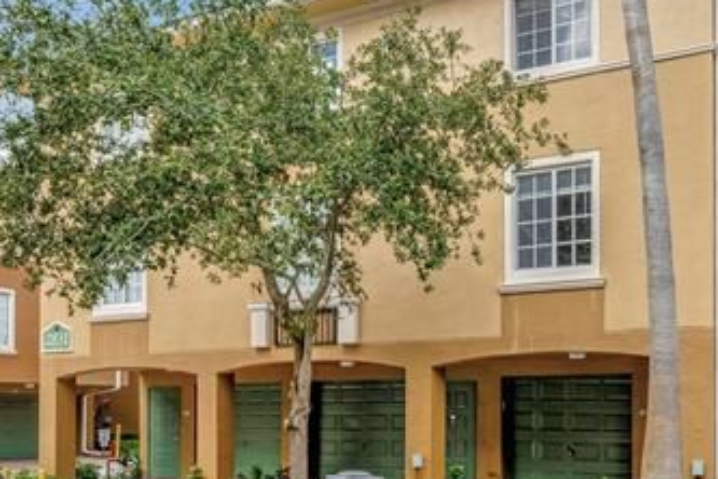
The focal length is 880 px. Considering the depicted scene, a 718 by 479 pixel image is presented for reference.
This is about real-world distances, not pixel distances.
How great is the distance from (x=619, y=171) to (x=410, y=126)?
3398 mm

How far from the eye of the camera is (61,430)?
17.9 metres

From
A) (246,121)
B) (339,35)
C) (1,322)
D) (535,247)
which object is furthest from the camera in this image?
(1,322)

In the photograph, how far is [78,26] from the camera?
11.2m

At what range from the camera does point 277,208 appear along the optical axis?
10.5 m

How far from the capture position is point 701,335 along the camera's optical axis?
11.3 metres

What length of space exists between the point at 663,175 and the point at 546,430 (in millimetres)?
6921

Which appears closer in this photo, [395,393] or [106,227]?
[106,227]

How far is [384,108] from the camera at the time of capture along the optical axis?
35.7 feet

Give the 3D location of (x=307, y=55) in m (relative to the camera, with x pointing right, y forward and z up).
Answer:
(-0.59, 11.46, 2.28)

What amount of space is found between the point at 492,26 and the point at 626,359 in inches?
225

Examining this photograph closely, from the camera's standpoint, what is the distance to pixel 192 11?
1167 cm

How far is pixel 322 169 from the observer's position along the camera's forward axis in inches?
419

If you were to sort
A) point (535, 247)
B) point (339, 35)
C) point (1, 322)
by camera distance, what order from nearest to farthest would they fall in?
point (535, 247)
point (339, 35)
point (1, 322)

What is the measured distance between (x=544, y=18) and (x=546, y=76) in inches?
39.0

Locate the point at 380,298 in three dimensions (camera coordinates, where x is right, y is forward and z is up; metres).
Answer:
(0.38, 14.40, -0.99)

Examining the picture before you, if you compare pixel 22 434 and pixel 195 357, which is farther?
pixel 22 434

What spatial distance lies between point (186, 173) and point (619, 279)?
6042 mm

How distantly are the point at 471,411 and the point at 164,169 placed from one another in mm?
7901

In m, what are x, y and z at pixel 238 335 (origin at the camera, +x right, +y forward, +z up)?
(-2.09, 15.92, -1.74)

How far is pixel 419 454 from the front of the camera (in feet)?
44.2

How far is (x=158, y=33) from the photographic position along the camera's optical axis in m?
11.3
